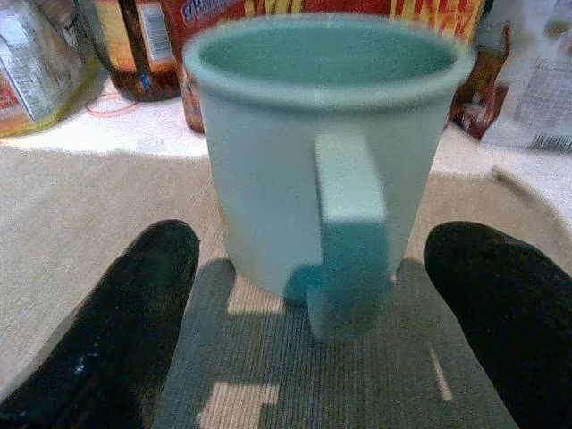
Question: Tell me if the pale green mug at x=332, y=170 is nearer to the camera than 4 centimeters. Answer yes or no.
Answer: No.

Question: Report the depth difference of point x=173, y=21 with respect to point x=323, y=110. [cm] Roughly is fine.
Answer: 11

Question: depth from camera for point x=136, y=291
[cm] Roughly is fine.
Answer: 7

